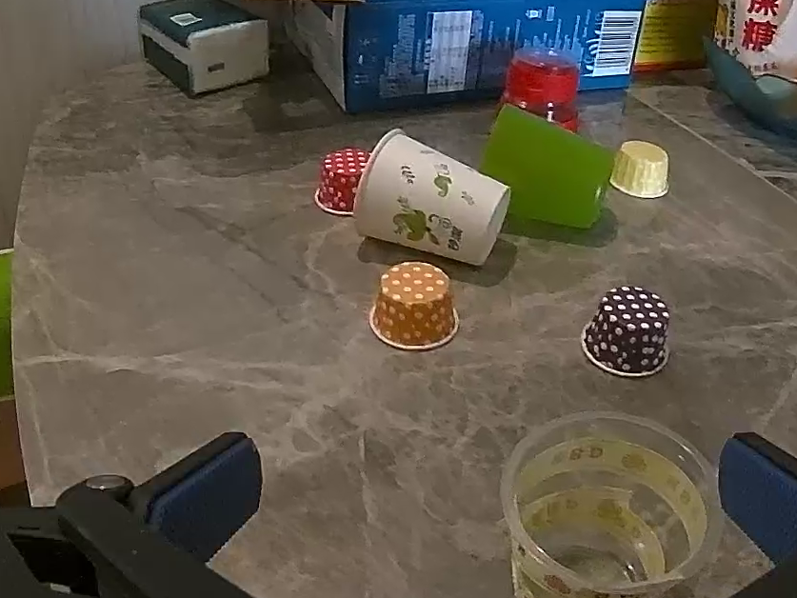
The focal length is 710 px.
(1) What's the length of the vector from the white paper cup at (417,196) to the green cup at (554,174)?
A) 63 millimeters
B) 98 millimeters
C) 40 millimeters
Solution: B
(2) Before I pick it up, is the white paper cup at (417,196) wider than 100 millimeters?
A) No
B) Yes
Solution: A
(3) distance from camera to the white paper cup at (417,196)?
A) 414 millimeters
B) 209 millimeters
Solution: A
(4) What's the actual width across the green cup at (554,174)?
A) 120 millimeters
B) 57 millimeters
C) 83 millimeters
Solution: C
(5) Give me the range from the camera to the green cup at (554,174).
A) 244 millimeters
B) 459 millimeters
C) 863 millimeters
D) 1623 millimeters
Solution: B
